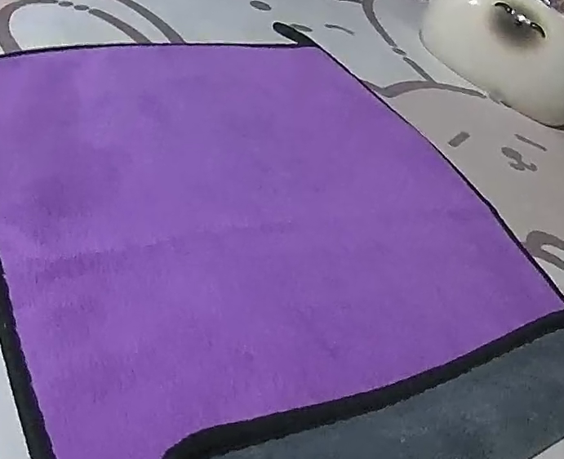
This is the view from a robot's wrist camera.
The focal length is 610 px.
Any idea how far the surface at (53, 105) is from the surface at (521, 144)? Answer: They're about 371 millimeters apart.
Between the surface at (248, 406) and the surface at (362, 202), what's closest to the camera? Answer: That would be the surface at (248, 406).
Camera distance of the surface at (235, 214)? Answer: I'd say 283 millimeters.
what's the gap in depth from the surface at (204, 406) to the surface at (487, 243) Answer: Around 145 millimeters deeper.
From the camera, how far is the surface at (53, 105)? Answer: It's 311 millimeters away.
How far back from the lens is the surface at (521, 144)? Answer: I'd estimate 493 millimeters.
How long would a straight line from the surface at (362, 202) to the surface at (204, 406) be? Answer: Best guess: 164 millimeters.
